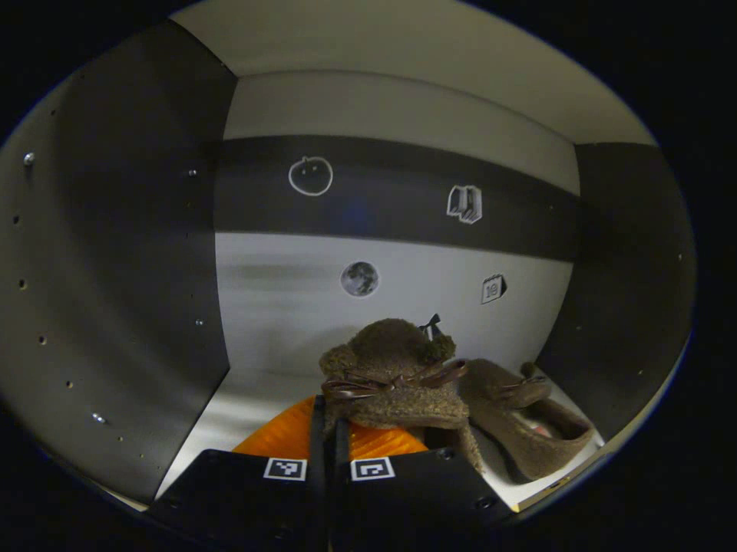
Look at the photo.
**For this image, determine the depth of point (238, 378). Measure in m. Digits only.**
0.261

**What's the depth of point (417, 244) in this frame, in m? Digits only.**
0.241

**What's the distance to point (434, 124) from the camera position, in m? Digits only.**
0.203

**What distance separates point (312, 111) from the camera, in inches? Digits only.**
7.6

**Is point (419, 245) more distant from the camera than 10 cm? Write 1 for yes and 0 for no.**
1

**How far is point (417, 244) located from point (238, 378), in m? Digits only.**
0.285

